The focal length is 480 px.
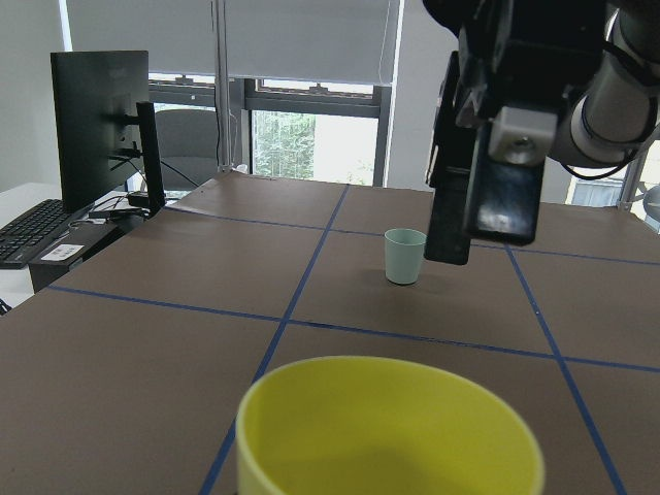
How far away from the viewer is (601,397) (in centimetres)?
60.5

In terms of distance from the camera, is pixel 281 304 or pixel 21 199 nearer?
pixel 281 304

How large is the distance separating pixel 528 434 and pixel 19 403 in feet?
1.914

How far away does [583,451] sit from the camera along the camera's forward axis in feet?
1.708

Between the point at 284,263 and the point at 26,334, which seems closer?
the point at 26,334

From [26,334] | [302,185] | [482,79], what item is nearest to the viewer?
[482,79]

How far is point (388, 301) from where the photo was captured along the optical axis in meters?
0.796

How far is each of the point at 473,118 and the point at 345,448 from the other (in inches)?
5.36

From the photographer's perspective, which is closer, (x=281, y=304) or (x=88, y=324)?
(x=88, y=324)

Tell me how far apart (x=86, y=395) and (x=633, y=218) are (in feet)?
4.439

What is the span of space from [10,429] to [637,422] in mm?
703

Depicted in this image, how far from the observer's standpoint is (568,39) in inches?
6.22

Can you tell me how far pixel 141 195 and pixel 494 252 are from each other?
934 mm

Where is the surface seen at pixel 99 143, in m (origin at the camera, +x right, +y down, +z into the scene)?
(-0.513, -0.235, 1.064)

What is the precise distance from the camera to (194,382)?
1.914 feet

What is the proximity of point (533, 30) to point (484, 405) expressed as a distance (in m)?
0.123

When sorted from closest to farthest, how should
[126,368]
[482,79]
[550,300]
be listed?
[482,79], [126,368], [550,300]

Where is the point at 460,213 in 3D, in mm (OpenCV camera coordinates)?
(68, -19, 251)

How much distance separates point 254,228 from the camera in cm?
105.6

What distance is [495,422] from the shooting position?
0.131 metres

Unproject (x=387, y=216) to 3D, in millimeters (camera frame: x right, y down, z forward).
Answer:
(142, -83, 1190)

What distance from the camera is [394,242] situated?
32.73 inches

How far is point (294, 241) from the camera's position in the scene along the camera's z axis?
1.003m
